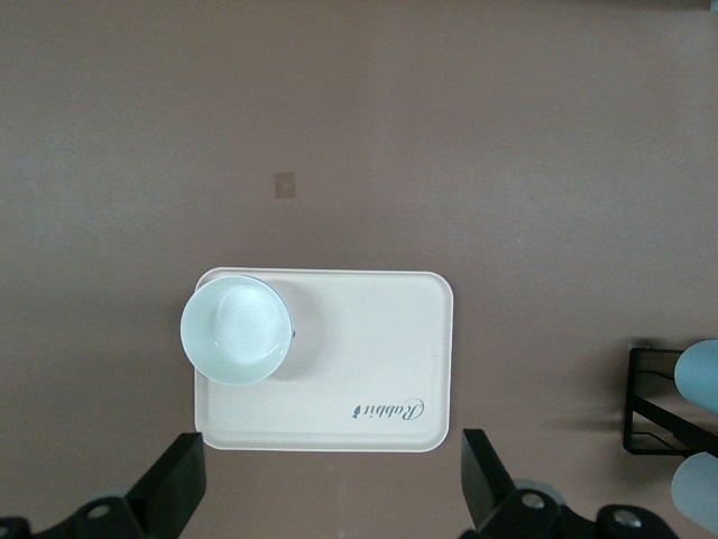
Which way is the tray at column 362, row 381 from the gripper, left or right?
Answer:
right
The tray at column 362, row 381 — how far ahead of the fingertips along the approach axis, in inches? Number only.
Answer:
14.0
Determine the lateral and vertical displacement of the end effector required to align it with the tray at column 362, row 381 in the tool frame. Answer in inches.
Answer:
0.4 right, 3.9 down
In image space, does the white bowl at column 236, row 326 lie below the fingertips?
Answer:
no
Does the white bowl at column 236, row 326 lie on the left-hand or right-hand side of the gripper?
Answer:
left
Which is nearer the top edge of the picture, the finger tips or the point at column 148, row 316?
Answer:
the point at column 148, row 316
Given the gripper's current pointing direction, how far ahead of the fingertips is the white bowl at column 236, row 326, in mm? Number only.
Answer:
339
